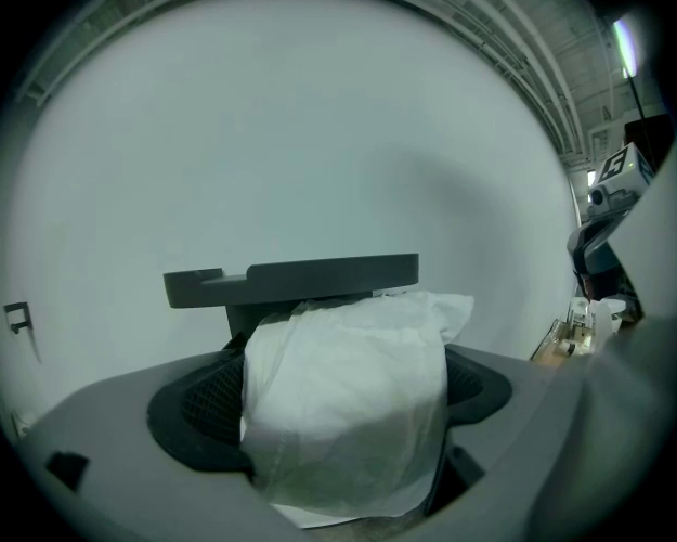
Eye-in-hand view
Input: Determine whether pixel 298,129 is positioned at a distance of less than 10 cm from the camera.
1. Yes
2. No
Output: 2
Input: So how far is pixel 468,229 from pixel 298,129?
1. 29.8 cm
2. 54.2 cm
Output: 1
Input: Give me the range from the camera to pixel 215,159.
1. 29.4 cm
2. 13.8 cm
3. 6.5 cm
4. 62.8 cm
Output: 2
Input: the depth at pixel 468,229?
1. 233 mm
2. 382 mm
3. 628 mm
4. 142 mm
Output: 1
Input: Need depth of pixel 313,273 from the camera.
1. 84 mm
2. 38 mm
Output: 1
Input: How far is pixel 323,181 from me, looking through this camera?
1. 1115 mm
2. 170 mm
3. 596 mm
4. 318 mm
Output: 2
